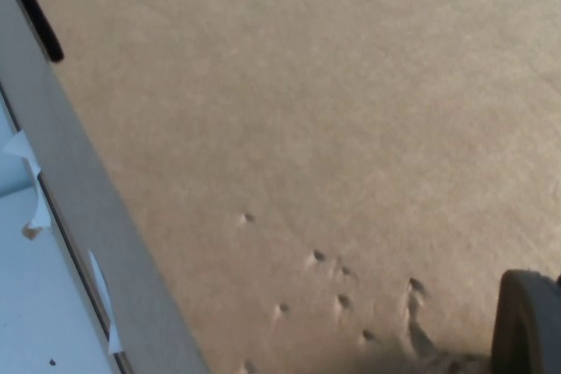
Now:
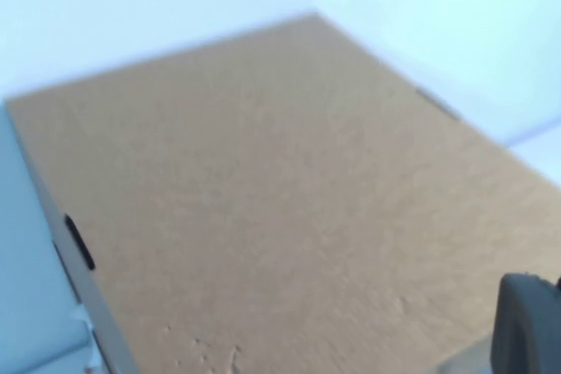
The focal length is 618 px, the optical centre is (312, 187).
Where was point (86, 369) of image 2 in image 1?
[26, 230]
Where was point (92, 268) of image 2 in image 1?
[55, 58]
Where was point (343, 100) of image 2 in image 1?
out of view
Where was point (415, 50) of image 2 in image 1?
out of view
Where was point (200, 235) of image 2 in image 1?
[291, 19]
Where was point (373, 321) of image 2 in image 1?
out of view
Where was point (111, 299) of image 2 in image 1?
[105, 131]
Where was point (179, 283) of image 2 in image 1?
[260, 114]
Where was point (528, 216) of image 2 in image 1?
out of view
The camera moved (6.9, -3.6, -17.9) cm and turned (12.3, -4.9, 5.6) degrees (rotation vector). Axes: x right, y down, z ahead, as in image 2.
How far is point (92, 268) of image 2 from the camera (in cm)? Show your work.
In image 1: (55, 58)
Lens distortion: small
With the camera's turn undone = (55, 58) rotated by (-12.3, 4.9, -5.6) degrees = (114, 216)
Disparity in y = 216 − 268 = -52 px
Pixels from centre = 216 − 187 = 29 px
Depth = (focal length × move down − pixels from centre × move ahead) / disparity = (618 × (-3.6) − 29 × (-17.9)) / (-52) = (-2224.8 − (-519.1)) / (-52) = -1705.7 / (-52) = 32.8 cm
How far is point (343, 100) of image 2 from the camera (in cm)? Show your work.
In image 1: out of view, so can't triangulate
Depth by eye ≈ 44.8 cm
